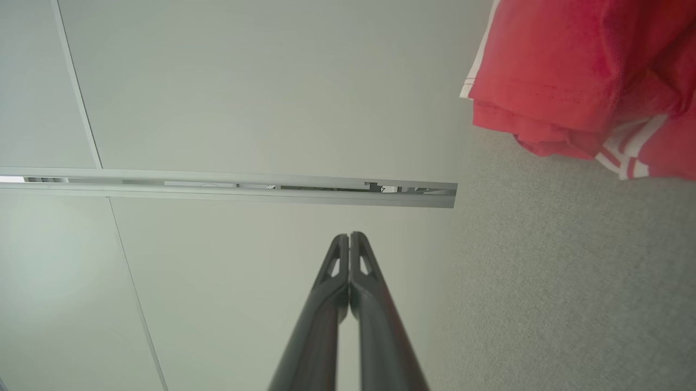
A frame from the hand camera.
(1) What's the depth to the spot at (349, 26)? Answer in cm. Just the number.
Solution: 60.2
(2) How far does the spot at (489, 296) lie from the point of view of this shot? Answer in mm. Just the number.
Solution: 279
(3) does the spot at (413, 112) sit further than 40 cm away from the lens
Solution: Yes.
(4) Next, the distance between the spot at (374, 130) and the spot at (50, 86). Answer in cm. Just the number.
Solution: 82.4
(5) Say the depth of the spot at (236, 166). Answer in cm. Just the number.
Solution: 71.4
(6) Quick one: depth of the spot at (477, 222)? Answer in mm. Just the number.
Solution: 324
